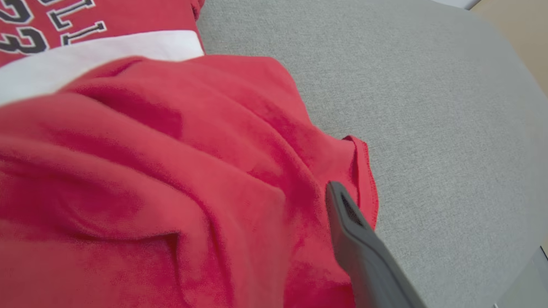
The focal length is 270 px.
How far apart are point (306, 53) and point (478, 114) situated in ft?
0.78

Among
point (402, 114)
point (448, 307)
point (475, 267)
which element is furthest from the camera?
point (402, 114)

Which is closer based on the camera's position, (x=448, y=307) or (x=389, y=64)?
(x=448, y=307)

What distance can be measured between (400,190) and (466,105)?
0.605 ft

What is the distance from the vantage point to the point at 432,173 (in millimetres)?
248

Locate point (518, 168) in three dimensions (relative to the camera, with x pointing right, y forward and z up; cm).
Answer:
(29.6, 31.3, -1.7)

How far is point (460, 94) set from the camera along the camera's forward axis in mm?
330

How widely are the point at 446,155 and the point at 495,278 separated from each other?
0.396 feet

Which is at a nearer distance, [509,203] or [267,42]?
[267,42]

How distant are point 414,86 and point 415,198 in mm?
136

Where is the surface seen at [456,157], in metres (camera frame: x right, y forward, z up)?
(0.189, 0.273, -0.003)

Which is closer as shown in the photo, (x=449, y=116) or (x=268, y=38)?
(x=268, y=38)

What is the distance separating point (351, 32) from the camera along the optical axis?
0.30 metres

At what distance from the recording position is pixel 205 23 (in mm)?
227

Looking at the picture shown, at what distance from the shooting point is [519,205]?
0.28m

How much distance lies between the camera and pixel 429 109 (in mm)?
290

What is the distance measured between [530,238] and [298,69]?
30.2 centimetres

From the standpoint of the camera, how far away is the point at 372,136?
0.783 feet

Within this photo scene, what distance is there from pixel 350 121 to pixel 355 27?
132mm

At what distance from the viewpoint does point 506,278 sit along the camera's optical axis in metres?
0.23

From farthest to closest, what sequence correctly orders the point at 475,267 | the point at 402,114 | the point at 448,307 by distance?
the point at 402,114 → the point at 475,267 → the point at 448,307

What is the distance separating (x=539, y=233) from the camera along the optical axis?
279 mm

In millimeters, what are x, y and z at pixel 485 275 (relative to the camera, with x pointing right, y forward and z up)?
(186, 222, -107)
